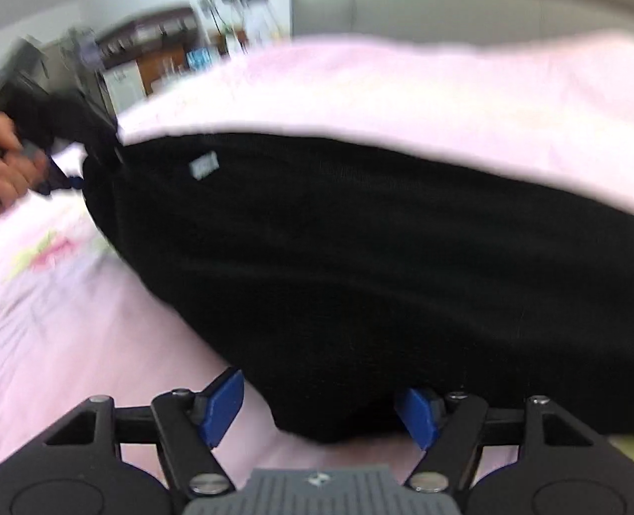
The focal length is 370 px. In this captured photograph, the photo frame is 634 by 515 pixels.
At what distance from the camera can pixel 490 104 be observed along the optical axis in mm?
538

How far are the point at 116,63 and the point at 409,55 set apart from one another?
5.376 feet

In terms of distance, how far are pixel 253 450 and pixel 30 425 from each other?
0.161 metres

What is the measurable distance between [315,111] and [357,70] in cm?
27.9

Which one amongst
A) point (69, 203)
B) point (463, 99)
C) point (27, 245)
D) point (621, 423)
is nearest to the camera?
point (621, 423)

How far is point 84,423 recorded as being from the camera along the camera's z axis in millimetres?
74

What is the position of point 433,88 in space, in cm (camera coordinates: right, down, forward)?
(21.4, -32.1, 61.9)

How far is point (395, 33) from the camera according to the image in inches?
41.23

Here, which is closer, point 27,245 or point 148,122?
point 27,245

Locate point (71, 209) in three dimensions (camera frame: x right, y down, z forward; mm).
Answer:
(-324, -70, 410)

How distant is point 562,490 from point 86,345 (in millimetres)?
282

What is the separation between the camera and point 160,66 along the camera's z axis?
159.5cm

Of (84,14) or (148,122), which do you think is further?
(84,14)

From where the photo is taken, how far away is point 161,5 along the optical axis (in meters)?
1.708

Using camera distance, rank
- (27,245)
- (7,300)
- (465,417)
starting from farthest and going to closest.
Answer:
(27,245), (7,300), (465,417)

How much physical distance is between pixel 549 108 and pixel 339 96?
0.378 m

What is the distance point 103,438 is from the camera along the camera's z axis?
67 mm

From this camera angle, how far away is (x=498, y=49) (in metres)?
0.875

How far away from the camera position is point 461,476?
0.057 m

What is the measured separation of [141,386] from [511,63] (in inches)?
37.82

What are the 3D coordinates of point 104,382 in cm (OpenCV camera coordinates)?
(-13.8, 7.7, 20.0)

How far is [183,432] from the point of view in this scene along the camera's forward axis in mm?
71

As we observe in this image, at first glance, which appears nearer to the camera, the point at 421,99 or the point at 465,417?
the point at 465,417
